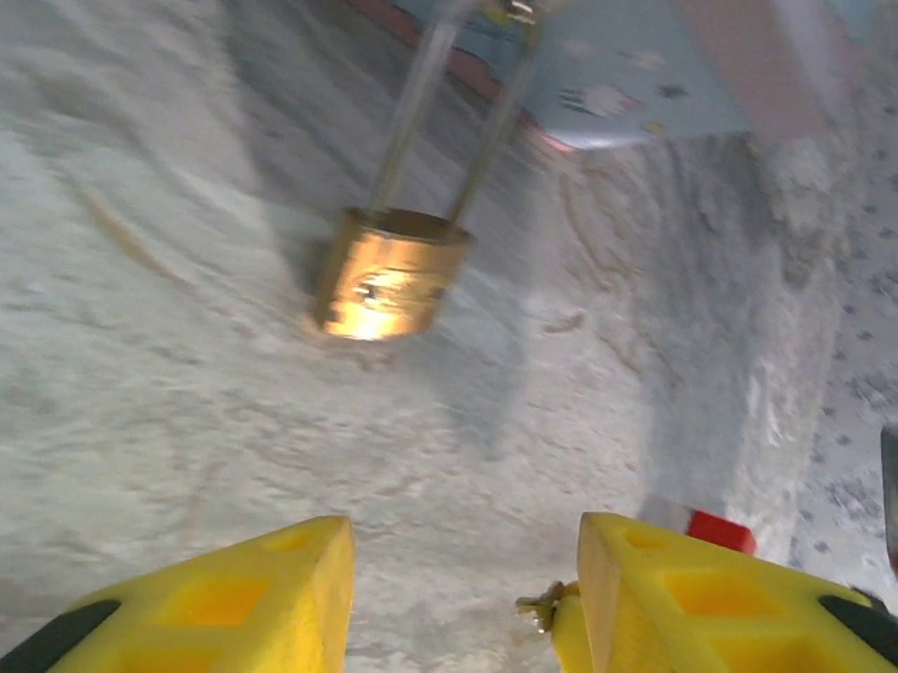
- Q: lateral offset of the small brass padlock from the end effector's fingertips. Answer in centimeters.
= 1.4 left
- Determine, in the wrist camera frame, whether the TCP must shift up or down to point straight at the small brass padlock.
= up
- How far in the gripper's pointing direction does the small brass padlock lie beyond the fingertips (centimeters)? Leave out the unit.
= 3.6
